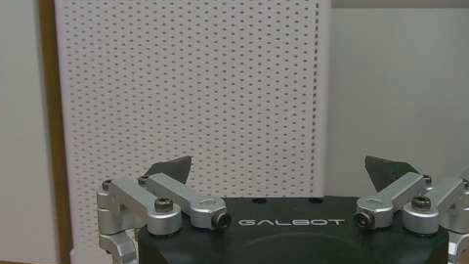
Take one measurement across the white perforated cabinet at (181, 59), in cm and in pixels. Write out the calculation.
Actual size ~ 54.4 cm
Edges: (60, 59), (327, 59)
Size in pixels = 327 - 60 = 267 px
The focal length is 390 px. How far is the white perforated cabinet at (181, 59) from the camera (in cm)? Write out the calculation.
Distance from the camera = focal length * actual size / size in pixels = 390 * 54.4 / 267 = 79.5 cm
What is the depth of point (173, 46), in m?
0.75
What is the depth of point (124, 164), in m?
0.81
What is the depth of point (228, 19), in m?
0.73
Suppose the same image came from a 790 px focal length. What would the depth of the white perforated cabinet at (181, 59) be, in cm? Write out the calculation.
Distance from the camera = focal length * actual size / size in pixels = 790 * 54.4 / 267 = 161.0 cm
